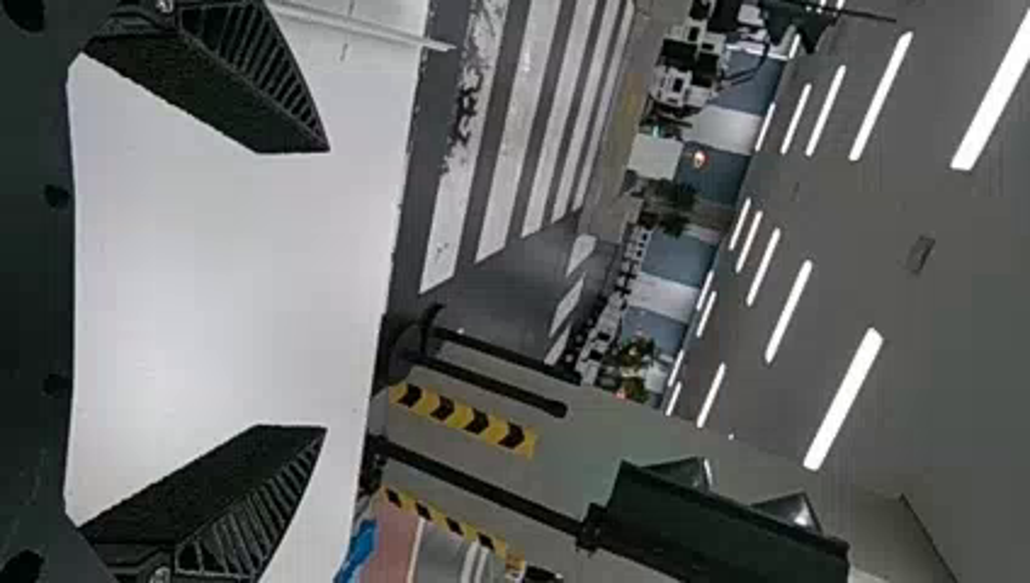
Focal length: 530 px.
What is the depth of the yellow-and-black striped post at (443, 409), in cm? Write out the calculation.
Actual span ≈ 78.0 cm
Opposite edges: (393, 390), (535, 446)
Span in the image = √((535 − 393)² + (446 − 390)²) = 153 px
Depth = focal length × actual span ÷ span in the image = 530 × 78.0 ÷ 153 = 270.2 cm
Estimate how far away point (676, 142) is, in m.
8.357
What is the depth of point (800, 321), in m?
5.581
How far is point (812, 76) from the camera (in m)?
9.238
